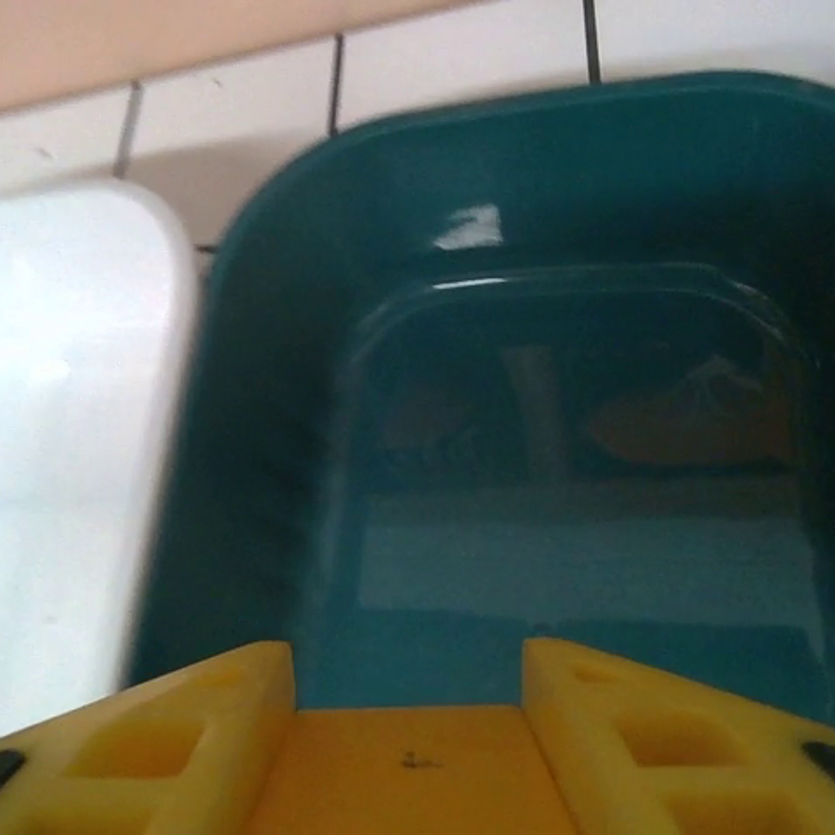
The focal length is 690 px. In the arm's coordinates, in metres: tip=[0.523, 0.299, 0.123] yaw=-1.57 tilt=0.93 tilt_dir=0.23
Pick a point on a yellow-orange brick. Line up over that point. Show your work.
Yellow-orange brick: pixel (392, 768)
Going straight down, the gripper lands at: (515, 705)
Gap right in the image ≈ 0.005 m (measured in the arm's xy plane; from this camera angle, the point appears left of the landing spot)
Gap up in the image ≈ -0.010 m
Image right, in the arm's axes = (cos(yaw), sin(yaw)) = (cos(-1.57), sin(-1.57)) = (0.001, -1.000)
Image up, in the arm's axes = (-sin(yaw), cos(yaw)) = (1.000, 0.001)
Move = gap right × image right + gap up × image up = 0.005 × (0.001, -1.000) + (-0.010) × (1.000, 0.001) = (-0.010, -0.005) m
Goal = tip + move = (0.523, 0.299) + (-0.010, -0.005) = (0.513, 0.294) m
Distance to move = √((-0.010)² + (-0.005)²) = 0.011 m
Lined up already (within 0.02 m)? 0.011 < 0.02, so yes
